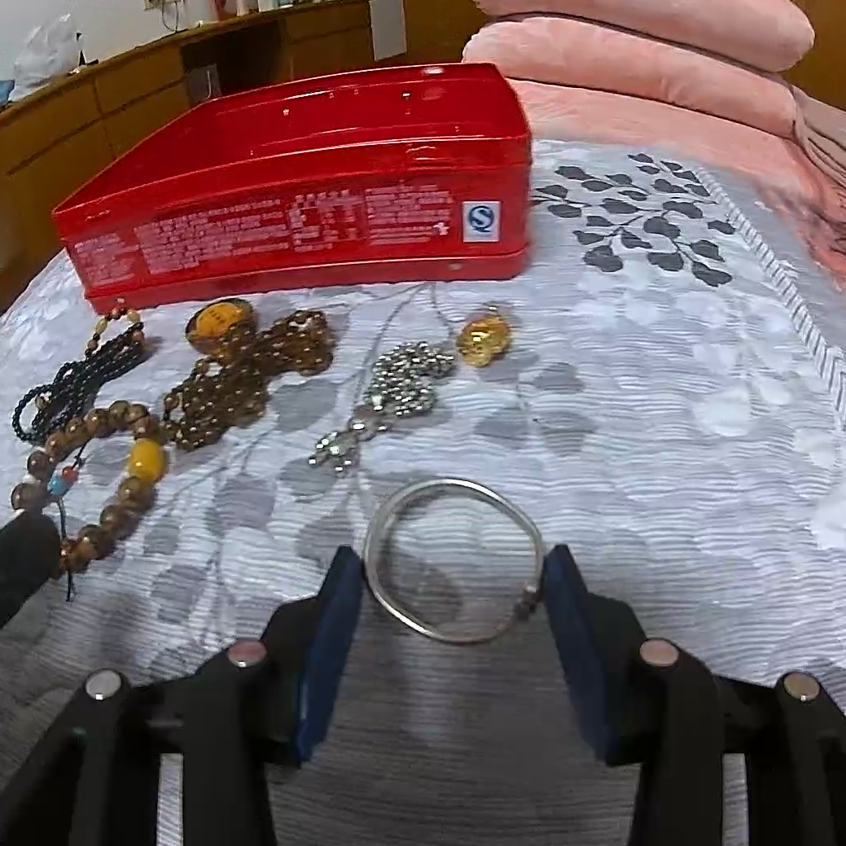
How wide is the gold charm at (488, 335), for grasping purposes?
2.3 centimetres
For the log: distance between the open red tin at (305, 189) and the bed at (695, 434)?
17.9 centimetres
